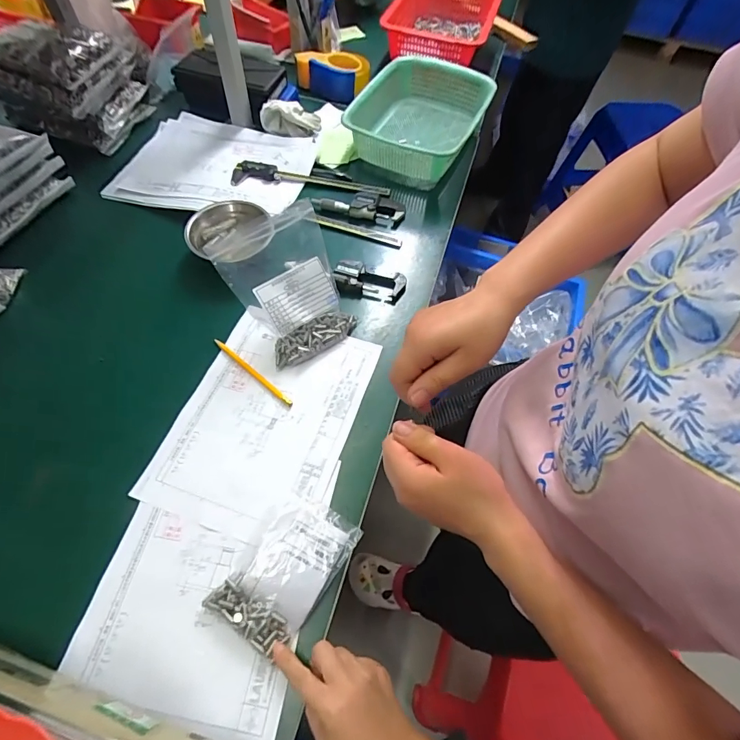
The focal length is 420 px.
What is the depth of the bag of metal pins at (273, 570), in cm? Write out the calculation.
Opposite edges: (336, 512), (237, 633)
Actual span across the view ≈ 16.4 cm
Span in the image = sqrt((336 - 237)^2 + (633 - 512)^2) = 156 px
Depth = focal length * actual span / span in the image = 420 * 16.4 / 156 = 44.2 cm
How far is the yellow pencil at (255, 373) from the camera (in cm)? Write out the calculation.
Opposite edges: (214, 341), (292, 405)
Actual span across the view ≈ 13.6 cm
Span in the image = sqrt((292 - 214)^2 + (405 - 341)^2) = 101 px
Depth = focal length * actual span / span in the image = 420 * 13.6 / 101 = 56.6 cm
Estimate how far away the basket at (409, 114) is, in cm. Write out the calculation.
Opposite edges: (465, 67), (388, 178)
Actual span across the view ≈ 25.6 cm
Span in the image = sqrt((465 - 388)^2 + (178 - 67)^2) = 135 px
Depth = focal length * actual span / span in the image = 420 * 25.6 / 135 = 79.6 cm
